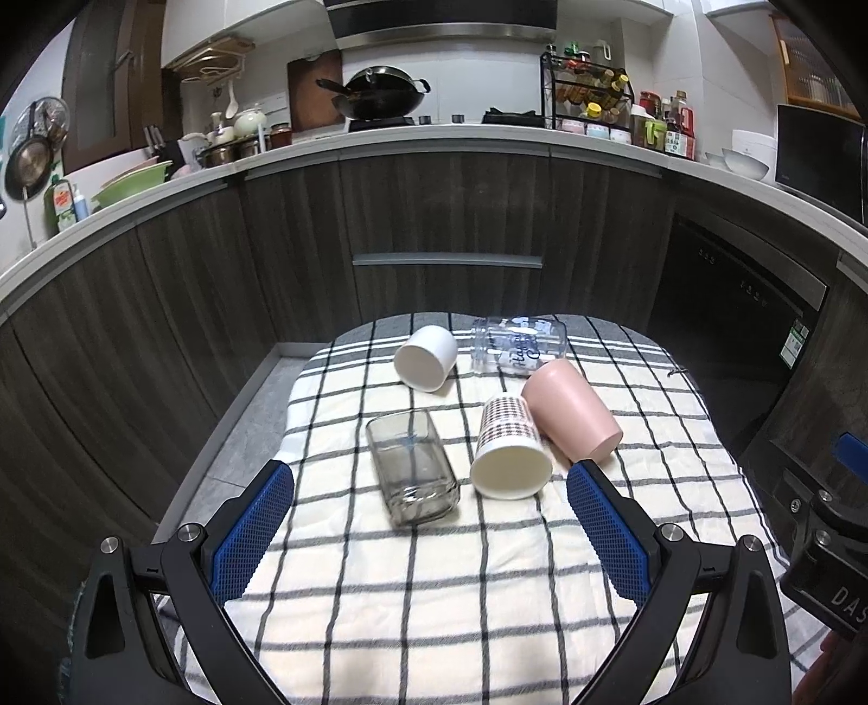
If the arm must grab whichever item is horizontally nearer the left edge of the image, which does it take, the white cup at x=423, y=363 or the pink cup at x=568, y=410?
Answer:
The white cup.
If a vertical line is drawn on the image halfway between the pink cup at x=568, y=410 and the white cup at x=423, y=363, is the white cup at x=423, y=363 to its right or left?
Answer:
Left.
